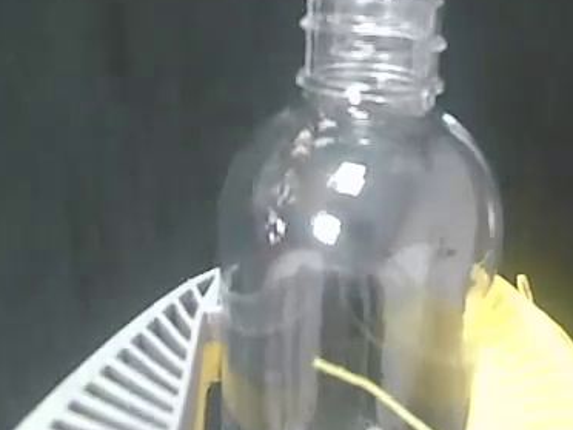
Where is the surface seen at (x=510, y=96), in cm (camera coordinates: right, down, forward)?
(6.3, -3.4, 19.3)

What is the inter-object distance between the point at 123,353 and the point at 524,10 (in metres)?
0.156

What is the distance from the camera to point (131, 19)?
207 mm

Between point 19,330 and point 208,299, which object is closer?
point 208,299

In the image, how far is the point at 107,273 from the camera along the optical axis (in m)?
0.186

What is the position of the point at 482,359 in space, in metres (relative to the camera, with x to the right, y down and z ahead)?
(0.029, 0.022, 0.104)

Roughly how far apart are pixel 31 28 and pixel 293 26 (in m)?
0.076

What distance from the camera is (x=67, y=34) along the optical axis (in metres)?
0.207

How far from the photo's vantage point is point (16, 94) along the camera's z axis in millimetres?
202

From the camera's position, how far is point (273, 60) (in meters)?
0.200

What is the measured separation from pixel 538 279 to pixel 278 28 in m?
0.102

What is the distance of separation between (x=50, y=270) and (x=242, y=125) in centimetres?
6.3

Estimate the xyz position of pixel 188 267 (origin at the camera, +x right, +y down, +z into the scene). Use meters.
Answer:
(-0.025, 0.014, 0.185)

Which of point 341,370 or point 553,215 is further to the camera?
point 553,215

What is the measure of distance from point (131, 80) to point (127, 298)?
0.204 ft

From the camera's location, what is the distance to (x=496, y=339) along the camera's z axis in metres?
0.107

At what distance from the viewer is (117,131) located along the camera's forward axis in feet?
0.647

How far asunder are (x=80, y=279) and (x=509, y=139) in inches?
4.76

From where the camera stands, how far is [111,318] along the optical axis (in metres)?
0.182

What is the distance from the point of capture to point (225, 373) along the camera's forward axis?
0.113 meters

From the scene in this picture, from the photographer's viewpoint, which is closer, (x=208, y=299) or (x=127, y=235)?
(x=208, y=299)
